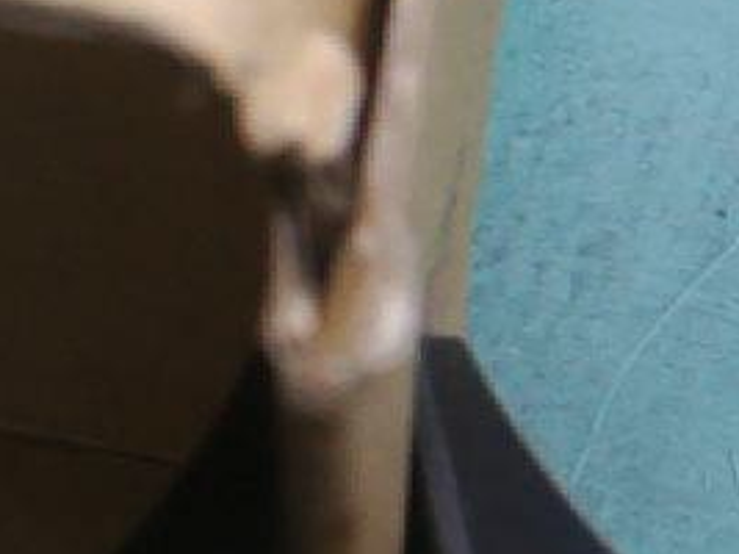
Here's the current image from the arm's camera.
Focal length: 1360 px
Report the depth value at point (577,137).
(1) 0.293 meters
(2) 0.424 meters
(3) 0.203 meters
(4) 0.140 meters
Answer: (1) 0.293 meters
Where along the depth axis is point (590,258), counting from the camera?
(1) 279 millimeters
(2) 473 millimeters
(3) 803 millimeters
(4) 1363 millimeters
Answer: (1) 279 millimeters
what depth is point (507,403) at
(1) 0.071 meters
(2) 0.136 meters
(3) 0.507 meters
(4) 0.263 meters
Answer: (4) 0.263 meters
